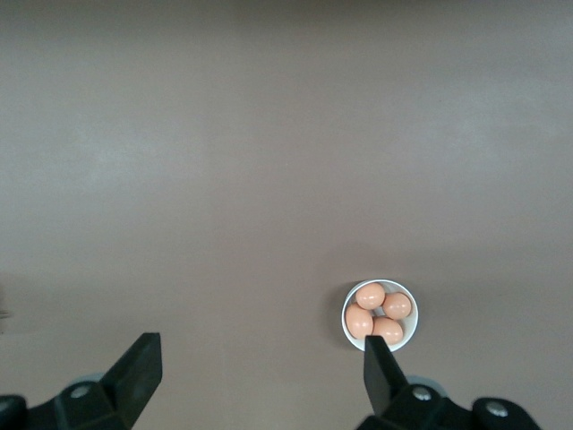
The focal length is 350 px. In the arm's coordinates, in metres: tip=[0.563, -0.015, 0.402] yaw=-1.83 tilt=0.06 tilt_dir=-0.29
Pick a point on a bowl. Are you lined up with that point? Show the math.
Bowl: at (408, 322)
Where the gripper would land: (279, 239)
Error right in the picture ≈ 0.201 m
Error up in the picture ≈ -0.129 m
Picture right, in the arm's axes = (cos(yaw), sin(yaw)) = (cos(-1.83), sin(-1.83)) = (-0.256, -0.967)
Picture up, in the arm's axes = (-sin(yaw), cos(yaw)) = (0.967, -0.256)
Move = error right × picture right + error up × picture up = 0.201 × (-0.256, -0.967) + (-0.129) × (0.967, -0.256) = (-0.176, -0.161) m
Goal = tip + move = (0.563, -0.015) + (-0.176, -0.161) = (0.387, -0.176) m
Length of the move = √((-0.176)² + (-0.161)²) = 0.239 m
Lined up (within 0.02 m)? 0.239 ≥ 0.02, so no
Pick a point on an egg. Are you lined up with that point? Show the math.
Egg: at (359, 318)
Where the gripper would land: (279, 239)
Error right in the picture ≈ 0.121 m
Error up in the picture ≈ -0.118 m
Picture right, in the arm's axes = (cos(yaw), sin(yaw)) = (cos(-1.83), sin(-1.83)) = (-0.256, -0.967)
Picture up, in the arm's axes = (-sin(yaw), cos(yaw)) = (0.967, -0.256)
Move = error right × picture right + error up × picture up = 0.121 × (-0.256, -0.967) + (-0.118) × (0.967, -0.256) = (-0.145, -0.087) m
Goal = tip + move = (0.563, -0.015) + (-0.145, -0.087) = (0.418, -0.102) m
Length of the move = √((-0.145)² + (-0.087)²) = 0.169 m
Lined up (within 0.02 m)? 0.169 ≥ 0.02, so no
